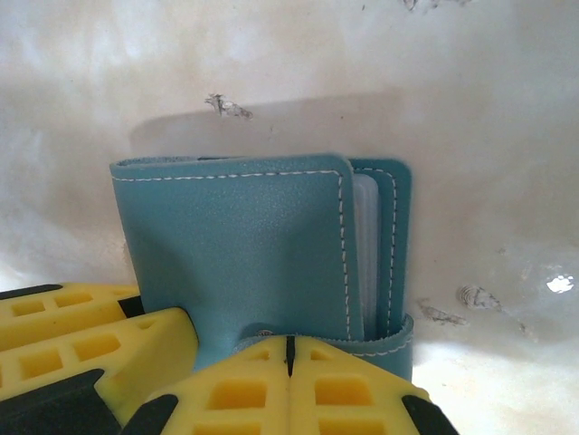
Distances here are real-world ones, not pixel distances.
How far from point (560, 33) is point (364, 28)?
0.123 ft

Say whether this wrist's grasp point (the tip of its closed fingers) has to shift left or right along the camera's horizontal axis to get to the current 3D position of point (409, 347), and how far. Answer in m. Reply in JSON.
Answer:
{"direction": "right", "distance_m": 0.030}

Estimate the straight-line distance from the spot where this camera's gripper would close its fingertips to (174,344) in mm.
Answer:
33

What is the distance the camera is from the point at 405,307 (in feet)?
0.305

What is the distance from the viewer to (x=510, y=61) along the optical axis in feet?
0.233

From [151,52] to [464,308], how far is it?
109mm

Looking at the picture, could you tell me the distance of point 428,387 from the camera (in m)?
0.103

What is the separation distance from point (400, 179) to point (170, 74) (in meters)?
0.068

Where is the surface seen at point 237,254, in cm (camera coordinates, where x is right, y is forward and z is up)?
(-1.3, 9.0, -0.8)

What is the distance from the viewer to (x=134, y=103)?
105 millimetres

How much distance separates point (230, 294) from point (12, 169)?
10.5cm

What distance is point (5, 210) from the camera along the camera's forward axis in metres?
0.144

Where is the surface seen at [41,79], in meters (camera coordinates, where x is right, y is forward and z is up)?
(-0.081, 0.114, 0.046)

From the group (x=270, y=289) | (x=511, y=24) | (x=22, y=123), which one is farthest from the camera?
(x=22, y=123)

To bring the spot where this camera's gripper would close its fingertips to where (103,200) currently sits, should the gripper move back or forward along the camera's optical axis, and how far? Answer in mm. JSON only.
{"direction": "forward", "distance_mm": 30}

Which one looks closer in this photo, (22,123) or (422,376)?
(422,376)

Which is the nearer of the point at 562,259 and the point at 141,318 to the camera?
the point at 562,259

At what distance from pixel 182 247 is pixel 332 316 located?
0.044 metres

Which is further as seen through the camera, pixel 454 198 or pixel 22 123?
pixel 22 123

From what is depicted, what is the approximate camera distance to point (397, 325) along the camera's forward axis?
93mm

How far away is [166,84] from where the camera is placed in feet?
0.326

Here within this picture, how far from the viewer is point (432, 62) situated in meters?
0.076

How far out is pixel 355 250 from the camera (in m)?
0.079

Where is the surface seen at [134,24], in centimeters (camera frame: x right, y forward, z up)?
(-4.3, 9.7, 5.4)

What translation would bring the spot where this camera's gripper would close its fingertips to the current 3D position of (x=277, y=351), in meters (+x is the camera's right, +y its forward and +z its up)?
(-0.003, -0.012, 0.006)

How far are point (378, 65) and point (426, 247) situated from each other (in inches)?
1.78

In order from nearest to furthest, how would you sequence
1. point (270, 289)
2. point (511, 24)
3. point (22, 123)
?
point (511, 24) < point (270, 289) < point (22, 123)
